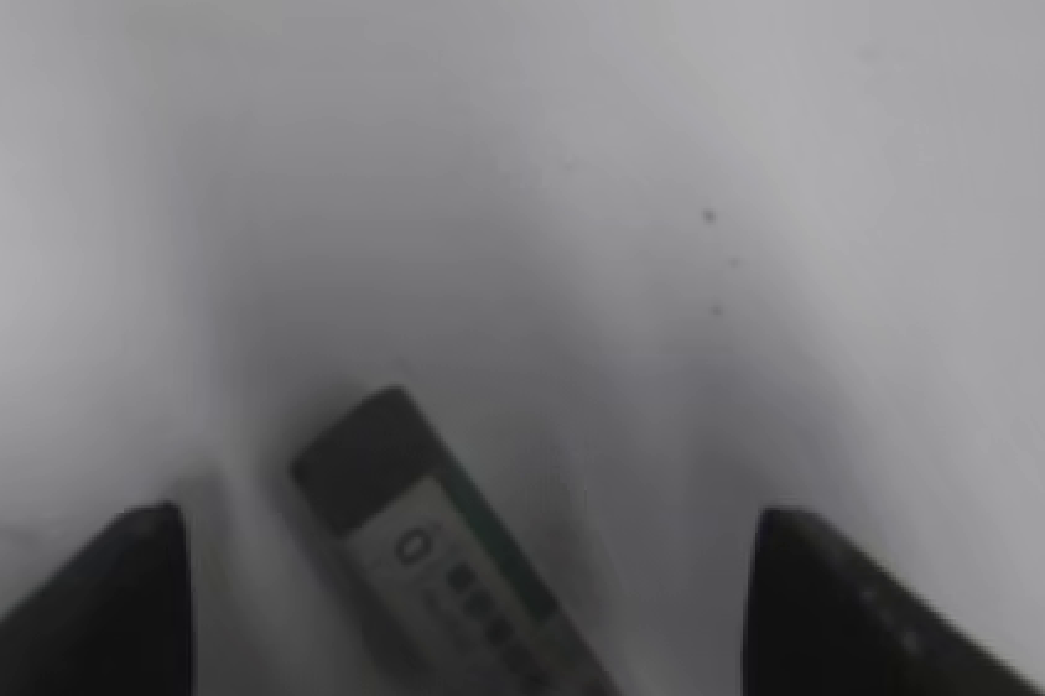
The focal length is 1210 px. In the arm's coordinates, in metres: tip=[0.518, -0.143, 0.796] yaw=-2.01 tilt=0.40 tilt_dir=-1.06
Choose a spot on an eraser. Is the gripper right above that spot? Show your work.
Eraser: pixel (486, 667)
Spot straight below the gripper: (424, 571)
Error right in the image ≈ 0.007 m
Error up in the image ≈ -0.011 m
Image right, in the arm's axes = (cos(yaw), sin(yaw)) = (cos(-2.01), sin(-2.01)) = (-0.425, -0.905)
Image up, in the arm's axes = (-sin(yaw), cos(yaw)) = (0.905, -0.425)
Move = error right × image right + error up × image up = 0.007 × (-0.425, -0.905) + (-0.011) × (0.905, -0.425) = (-0.013, -0.002) m
New position = tip + move = (0.518, -0.143) + (-0.013, -0.002) = (0.505, -0.145) m
Distance to move = √((-0.013)² + (-0.002)²) = 0.013 m
Lined up (within 0.02 m)? 0.013 < 0.02, so yes
